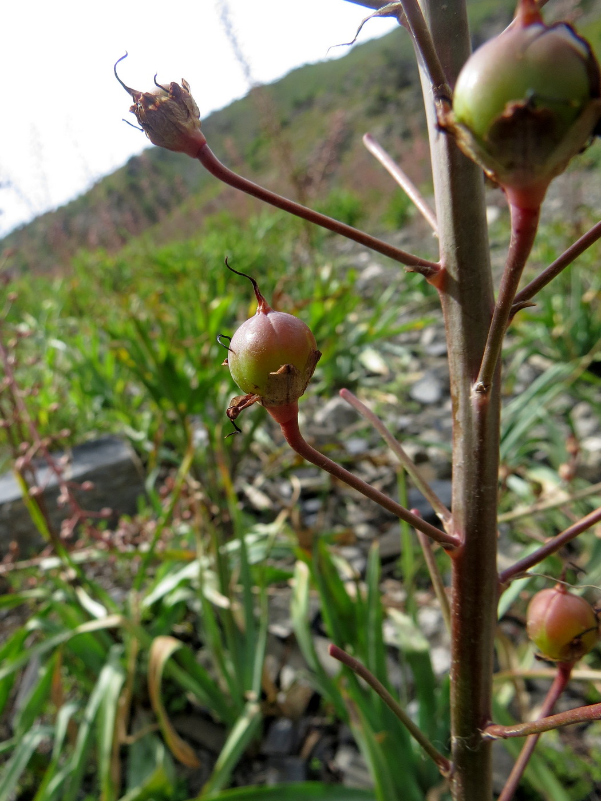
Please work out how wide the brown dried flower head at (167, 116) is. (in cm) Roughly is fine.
Probably around 1 cm.
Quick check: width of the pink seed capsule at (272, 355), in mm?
It measures about 13 mm.
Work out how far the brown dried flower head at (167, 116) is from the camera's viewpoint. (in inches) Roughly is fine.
It's 4 in away.
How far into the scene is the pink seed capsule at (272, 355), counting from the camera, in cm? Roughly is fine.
Around 10 cm.
